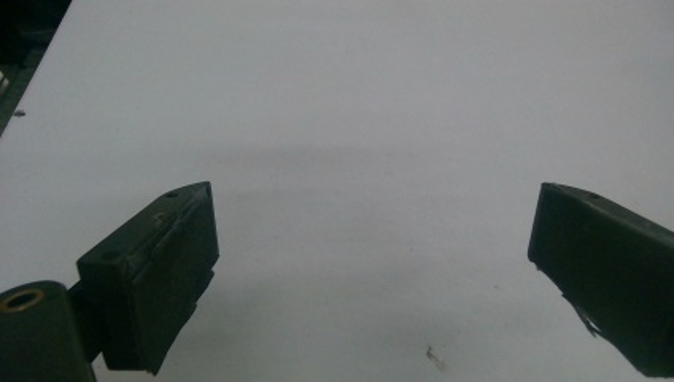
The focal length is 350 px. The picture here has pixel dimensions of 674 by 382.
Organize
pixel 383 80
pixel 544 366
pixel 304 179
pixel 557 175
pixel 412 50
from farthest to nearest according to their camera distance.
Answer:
pixel 412 50
pixel 383 80
pixel 557 175
pixel 304 179
pixel 544 366

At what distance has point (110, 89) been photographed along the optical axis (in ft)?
0.55

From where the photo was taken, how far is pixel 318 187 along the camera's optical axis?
14.8cm

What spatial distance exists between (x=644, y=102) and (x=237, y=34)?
0.854 ft

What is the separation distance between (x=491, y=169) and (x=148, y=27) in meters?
0.20

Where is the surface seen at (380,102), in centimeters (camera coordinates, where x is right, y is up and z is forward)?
(2.3, 4.8, 18.5)

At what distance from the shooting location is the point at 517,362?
0.379 feet

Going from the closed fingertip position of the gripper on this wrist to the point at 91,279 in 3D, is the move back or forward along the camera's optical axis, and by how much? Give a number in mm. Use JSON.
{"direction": "back", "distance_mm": 57}

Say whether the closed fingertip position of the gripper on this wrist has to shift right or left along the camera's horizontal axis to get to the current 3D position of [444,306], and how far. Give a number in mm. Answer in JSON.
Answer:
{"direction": "right", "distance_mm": 29}

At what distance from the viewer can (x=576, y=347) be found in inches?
4.76

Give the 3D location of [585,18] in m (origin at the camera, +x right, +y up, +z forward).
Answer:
(0.207, 0.144, 0.285)

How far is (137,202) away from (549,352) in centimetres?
16.1

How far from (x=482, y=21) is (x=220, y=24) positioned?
7.39 inches

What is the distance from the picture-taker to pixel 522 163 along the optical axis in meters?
0.17

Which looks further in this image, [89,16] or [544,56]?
[544,56]

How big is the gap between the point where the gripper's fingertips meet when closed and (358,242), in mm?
25

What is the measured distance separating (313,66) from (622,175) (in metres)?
0.17

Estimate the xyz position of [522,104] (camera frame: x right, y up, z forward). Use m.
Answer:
(0.109, 0.051, 0.202)

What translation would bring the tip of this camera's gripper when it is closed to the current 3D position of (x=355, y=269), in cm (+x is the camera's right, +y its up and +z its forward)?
(-0.3, -2.2, 1.5)

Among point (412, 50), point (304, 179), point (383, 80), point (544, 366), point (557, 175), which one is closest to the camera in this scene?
point (544, 366)

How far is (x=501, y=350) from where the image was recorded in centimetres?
11.7

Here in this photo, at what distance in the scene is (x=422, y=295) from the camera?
0.13 metres

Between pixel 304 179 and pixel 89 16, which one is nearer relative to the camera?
pixel 304 179

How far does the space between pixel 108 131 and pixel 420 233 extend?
142 mm

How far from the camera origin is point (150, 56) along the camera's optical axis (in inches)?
7.24

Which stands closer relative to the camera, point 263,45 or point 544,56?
point 263,45

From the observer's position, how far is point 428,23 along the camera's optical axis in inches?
9.57
